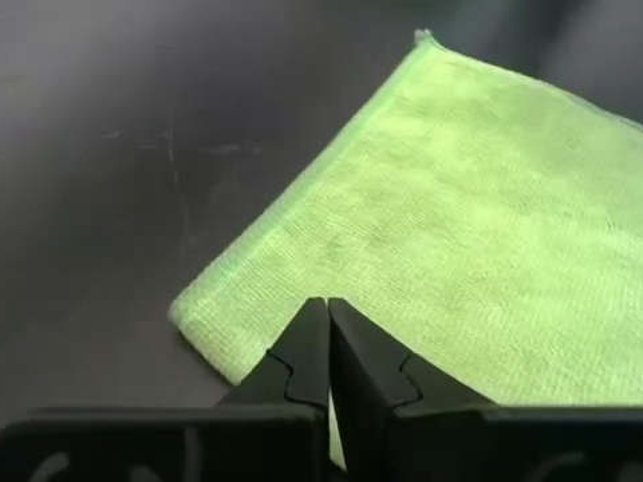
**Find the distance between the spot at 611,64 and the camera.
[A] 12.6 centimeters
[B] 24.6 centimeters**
[B] 24.6 centimeters

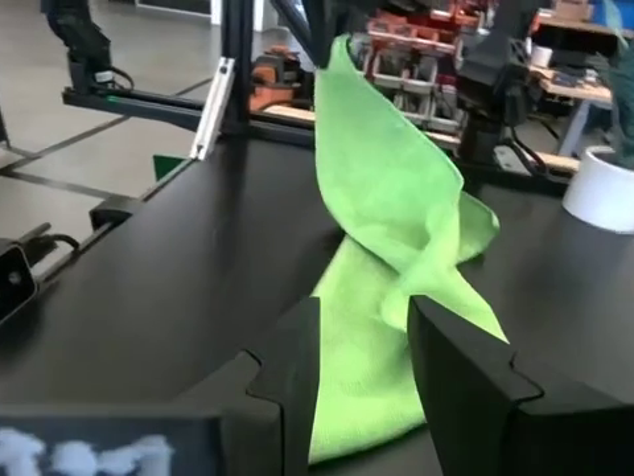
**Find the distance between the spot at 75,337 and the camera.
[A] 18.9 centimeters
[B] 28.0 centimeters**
[B] 28.0 centimeters

